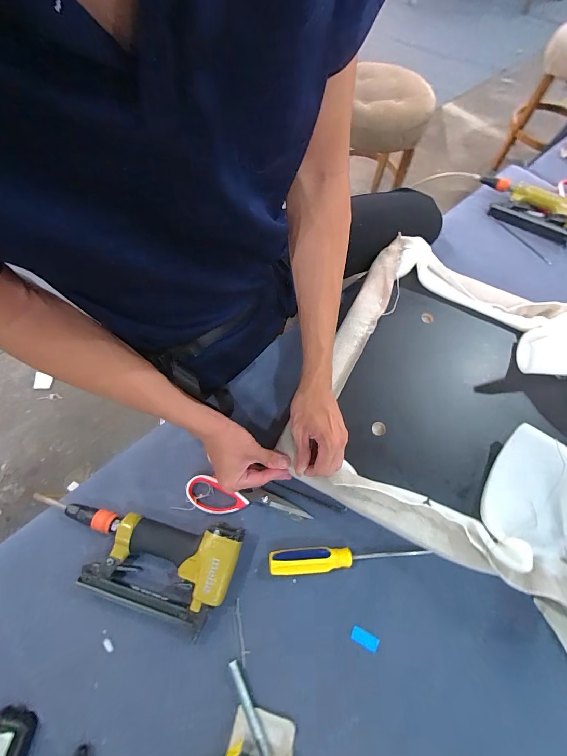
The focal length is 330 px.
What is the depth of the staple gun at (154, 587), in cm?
45.2
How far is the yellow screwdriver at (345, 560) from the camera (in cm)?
45.9
